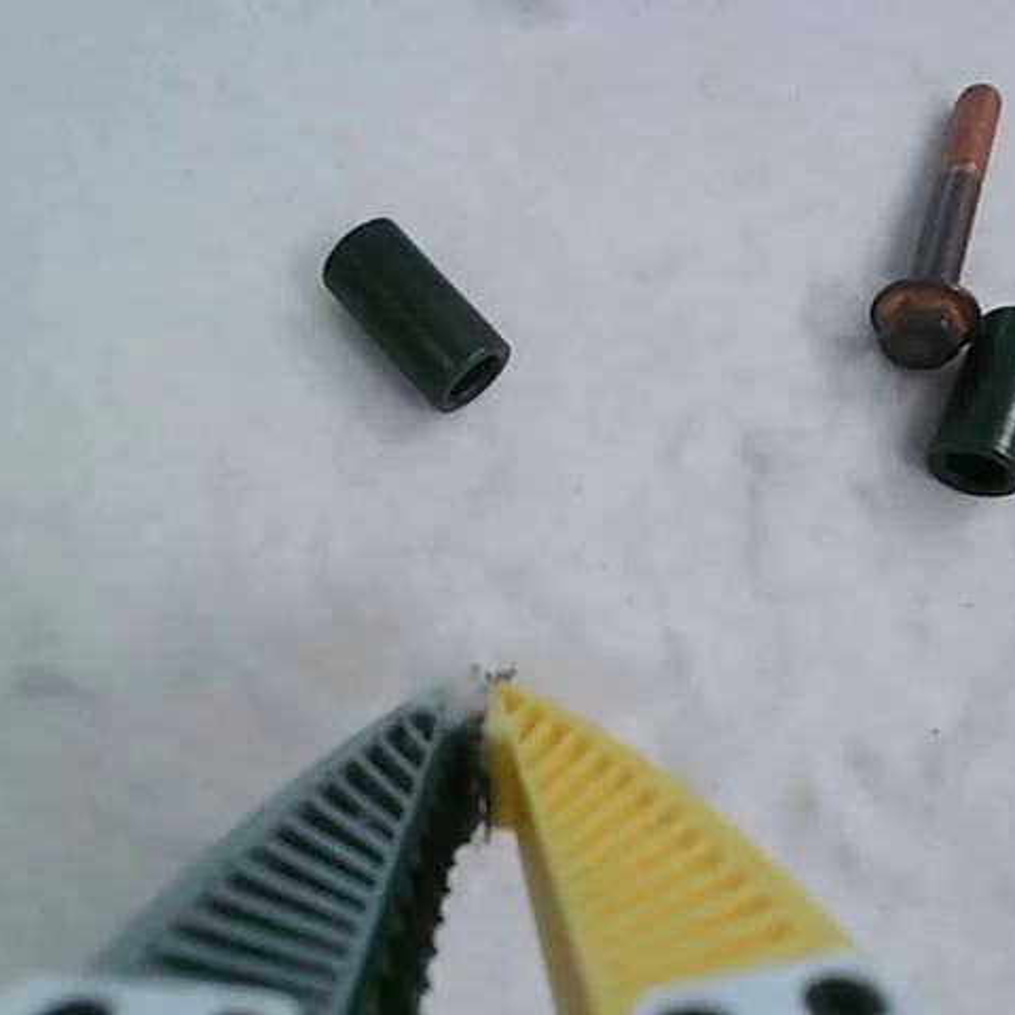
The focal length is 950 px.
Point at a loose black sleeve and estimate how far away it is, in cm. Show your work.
Pixel: (417, 318)
Endpoints: (342, 238), (483, 389)
Apparent size = sqrt((483 - 342)**2 + (389 - 238)**2) = 207 px
True size ~ 3.8 cm
Depth = focal length * true size / apparent size = 950 * 3.8 / 207 = 17.4 cm
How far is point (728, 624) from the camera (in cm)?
17.7
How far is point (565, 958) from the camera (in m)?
0.088
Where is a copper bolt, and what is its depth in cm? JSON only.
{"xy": [946, 231], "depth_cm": 19.9}
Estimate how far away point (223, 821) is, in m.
0.156
